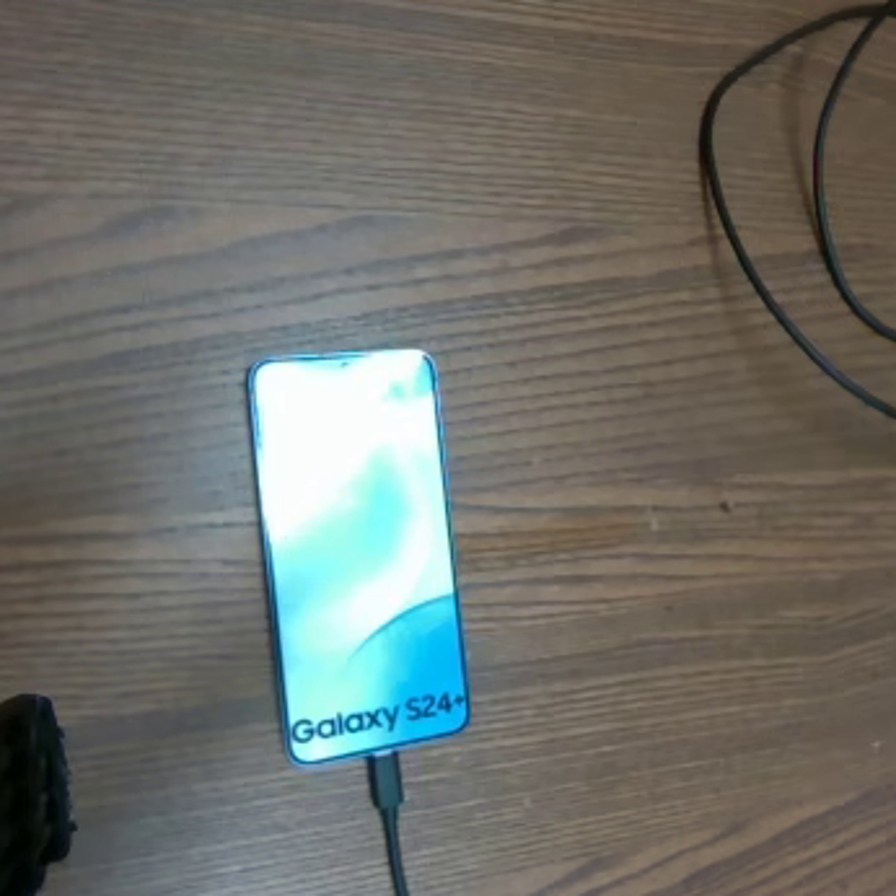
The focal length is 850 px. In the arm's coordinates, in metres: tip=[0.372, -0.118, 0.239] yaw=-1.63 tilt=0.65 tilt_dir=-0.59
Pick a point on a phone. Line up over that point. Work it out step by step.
Phone: at (348, 413)
Where the gripper would land: (237, 585)
Error right in the image ≈ 0.040 m
Error up in the image ≈ 0.068 m
Image right, in the arm's axes = (cos(yaw), sin(yaw)) = (cos(-1.63), sin(-1.63)) = (-0.059, -0.998)
Image up, in the arm's axes = (-sin(yaw), cos(yaw)) = (0.998, -0.059)
Move = error right × image right + error up × image up = 0.040 × (-0.059, -0.998) + 0.068 × (0.998, -0.059) = (0.066, -0.044) m
Goal = tip + move = (0.372, -0.118) + (0.066, -0.044) = (0.438, -0.162) m
Distance to move = √(0.066² + (-0.044)²) = 0.079 m
Lined up to begin with (within 0.02 m)? 0.079 ≥ 0.02, so no
